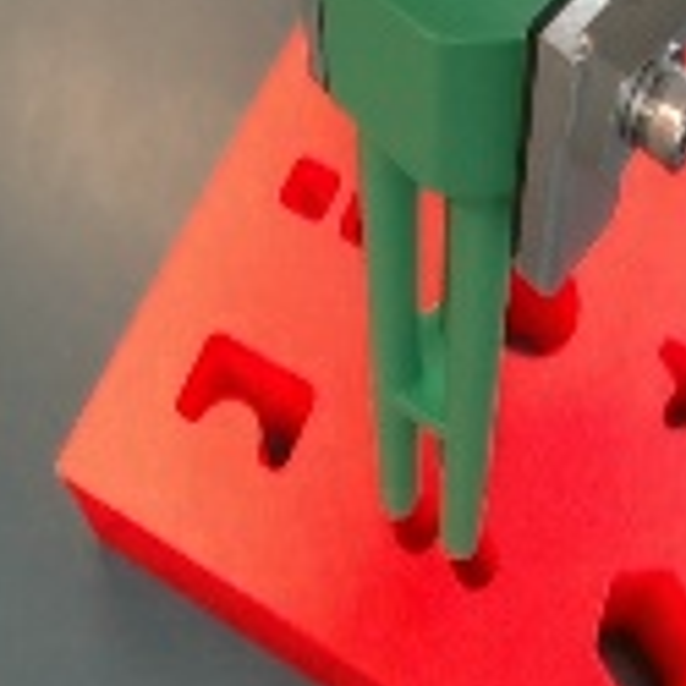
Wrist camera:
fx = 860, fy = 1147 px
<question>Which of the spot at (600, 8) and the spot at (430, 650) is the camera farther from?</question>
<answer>spot at (430, 650)</answer>
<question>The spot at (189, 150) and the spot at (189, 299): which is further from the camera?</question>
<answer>spot at (189, 150)</answer>
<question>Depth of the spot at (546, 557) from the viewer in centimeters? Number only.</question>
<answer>26.3</answer>
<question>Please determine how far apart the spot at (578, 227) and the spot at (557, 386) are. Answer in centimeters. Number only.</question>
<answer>16.1</answer>
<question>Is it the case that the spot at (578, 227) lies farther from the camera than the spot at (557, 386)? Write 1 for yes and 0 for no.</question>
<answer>0</answer>
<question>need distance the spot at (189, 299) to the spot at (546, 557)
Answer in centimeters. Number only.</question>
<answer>13.7</answer>
